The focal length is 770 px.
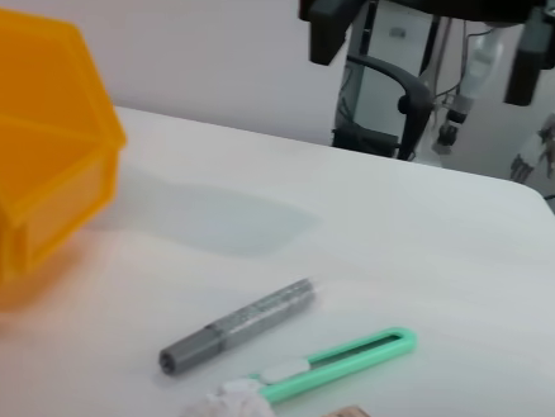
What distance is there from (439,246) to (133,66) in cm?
35.8

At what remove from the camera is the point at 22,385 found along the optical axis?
32.2 centimetres

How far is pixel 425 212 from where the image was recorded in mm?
596

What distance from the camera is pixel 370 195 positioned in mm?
609

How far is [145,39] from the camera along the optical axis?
727 mm

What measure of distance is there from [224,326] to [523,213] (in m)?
0.352

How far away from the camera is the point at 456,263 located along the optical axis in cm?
51.4

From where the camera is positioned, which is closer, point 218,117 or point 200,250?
point 200,250

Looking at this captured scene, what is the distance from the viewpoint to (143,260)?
0.444 meters

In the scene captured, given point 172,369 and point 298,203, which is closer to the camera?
point 172,369

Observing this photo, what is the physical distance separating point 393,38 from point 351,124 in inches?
11.90

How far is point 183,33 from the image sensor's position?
2.370 ft

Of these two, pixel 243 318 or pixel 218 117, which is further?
pixel 218 117

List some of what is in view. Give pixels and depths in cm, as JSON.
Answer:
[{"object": "knife", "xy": [338, 365], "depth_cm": 35.7}, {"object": "grey glue", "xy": [238, 327], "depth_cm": 37.2}]

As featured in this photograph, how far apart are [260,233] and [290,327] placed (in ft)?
0.380

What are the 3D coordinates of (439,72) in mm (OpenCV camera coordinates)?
(518, -435, 2483)

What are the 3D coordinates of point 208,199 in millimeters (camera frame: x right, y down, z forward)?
(-49, -6, 547)

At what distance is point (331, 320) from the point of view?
0.414m
